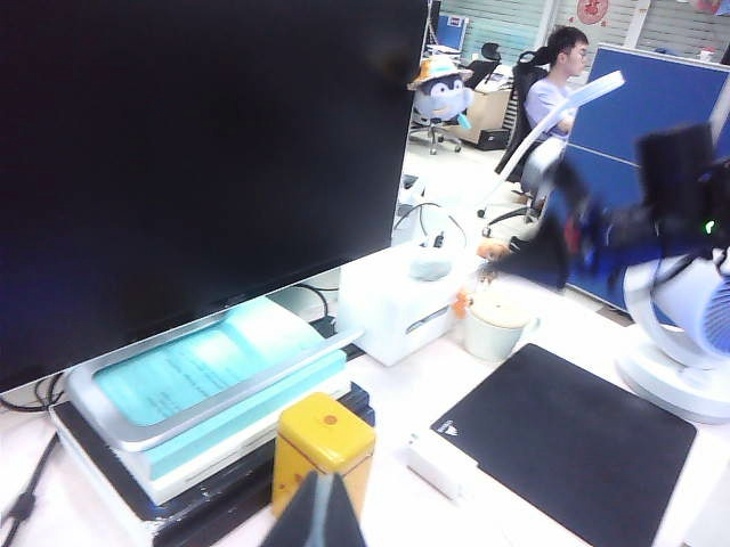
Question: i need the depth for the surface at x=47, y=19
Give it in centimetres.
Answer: About 32.0 cm.

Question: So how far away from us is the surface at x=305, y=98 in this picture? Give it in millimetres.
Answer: About 511 mm.

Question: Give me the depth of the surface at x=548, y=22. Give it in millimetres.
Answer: About 4881 mm.

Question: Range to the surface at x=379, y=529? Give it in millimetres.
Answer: About 541 mm.

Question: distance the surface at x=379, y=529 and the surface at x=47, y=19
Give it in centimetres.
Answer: About 52.1 cm.

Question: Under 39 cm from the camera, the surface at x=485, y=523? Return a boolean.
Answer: False

